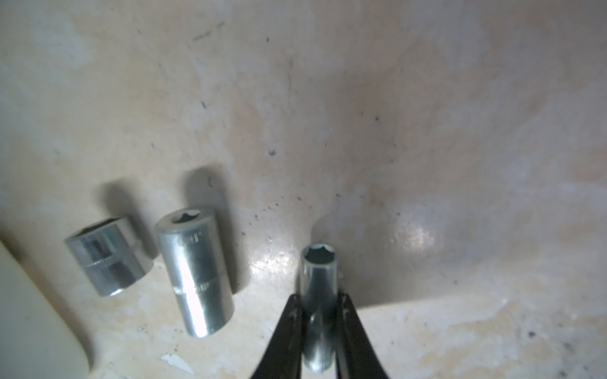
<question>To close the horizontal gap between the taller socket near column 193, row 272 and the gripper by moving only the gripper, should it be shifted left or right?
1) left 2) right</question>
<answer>1)</answer>
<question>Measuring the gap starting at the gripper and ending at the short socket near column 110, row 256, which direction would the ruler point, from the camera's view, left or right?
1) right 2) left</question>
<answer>2)</answer>
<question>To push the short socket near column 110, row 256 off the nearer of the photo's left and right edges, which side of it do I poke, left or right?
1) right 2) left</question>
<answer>1)</answer>
